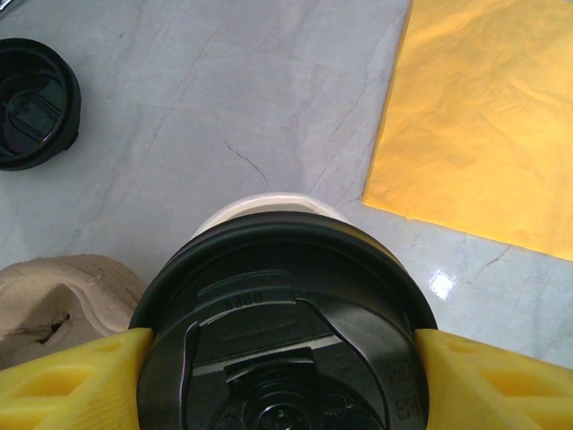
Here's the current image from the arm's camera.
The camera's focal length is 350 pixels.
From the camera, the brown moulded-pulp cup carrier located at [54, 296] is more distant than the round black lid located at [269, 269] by 4.3 in.
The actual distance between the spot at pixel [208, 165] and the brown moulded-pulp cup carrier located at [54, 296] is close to 5.0 in.
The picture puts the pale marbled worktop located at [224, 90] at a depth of 10.3 in.
